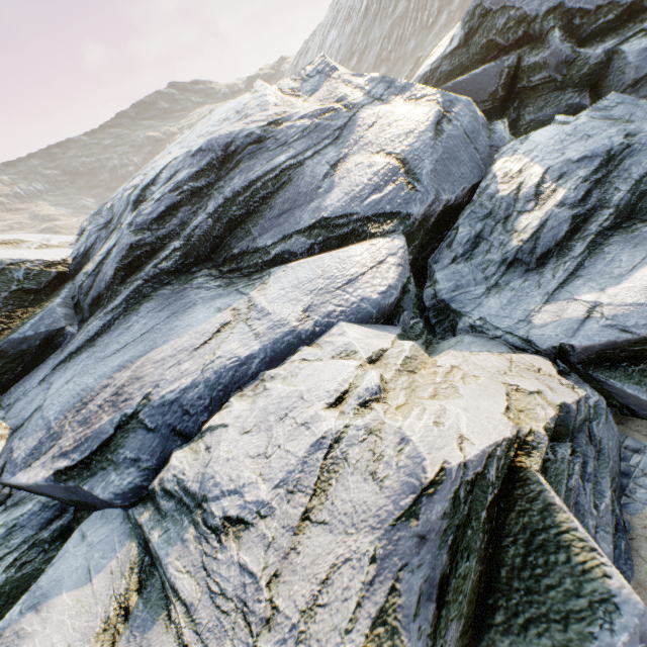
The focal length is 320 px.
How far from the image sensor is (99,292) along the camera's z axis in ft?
31.8

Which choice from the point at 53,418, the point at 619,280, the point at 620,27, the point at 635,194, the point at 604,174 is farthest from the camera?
the point at 620,27

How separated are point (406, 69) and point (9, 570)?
78947 mm

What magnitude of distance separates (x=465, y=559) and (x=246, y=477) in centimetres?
210

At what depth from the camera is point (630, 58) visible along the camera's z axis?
326 inches

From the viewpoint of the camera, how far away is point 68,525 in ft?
21.6

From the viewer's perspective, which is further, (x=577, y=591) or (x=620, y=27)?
(x=620, y=27)

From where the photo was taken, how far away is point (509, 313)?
607 cm

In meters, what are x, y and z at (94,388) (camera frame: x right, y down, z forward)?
(-4.82, 1.37, 6.81)

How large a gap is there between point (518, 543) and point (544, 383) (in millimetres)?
2458

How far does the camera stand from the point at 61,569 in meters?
4.93

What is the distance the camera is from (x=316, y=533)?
2.64m

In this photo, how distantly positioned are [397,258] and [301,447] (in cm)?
386

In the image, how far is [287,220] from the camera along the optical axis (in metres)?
8.40

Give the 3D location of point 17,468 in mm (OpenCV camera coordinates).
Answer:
(-5953, 2824, 6297)

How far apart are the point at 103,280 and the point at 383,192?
8.35 metres

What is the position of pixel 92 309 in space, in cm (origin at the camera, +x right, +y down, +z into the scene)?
(-710, -42, 994)

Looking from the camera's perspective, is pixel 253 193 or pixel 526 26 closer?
pixel 253 193

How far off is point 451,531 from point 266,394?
2797 millimetres

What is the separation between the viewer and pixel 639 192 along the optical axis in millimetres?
5969

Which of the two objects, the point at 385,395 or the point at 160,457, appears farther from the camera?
the point at 160,457

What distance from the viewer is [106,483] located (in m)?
5.05

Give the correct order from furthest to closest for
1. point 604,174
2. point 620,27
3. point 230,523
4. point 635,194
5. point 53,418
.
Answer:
point 620,27 → point 53,418 → point 604,174 → point 635,194 → point 230,523
